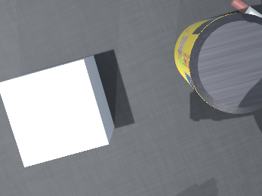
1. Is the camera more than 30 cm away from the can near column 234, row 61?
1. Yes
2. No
2
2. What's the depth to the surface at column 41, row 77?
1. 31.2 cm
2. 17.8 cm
1
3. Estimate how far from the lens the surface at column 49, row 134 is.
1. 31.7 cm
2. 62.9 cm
1
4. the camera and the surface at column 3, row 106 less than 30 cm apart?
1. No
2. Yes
1
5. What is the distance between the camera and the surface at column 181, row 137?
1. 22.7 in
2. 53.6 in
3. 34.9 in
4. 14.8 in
4
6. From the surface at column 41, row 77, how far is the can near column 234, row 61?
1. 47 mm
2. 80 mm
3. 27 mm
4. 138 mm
4
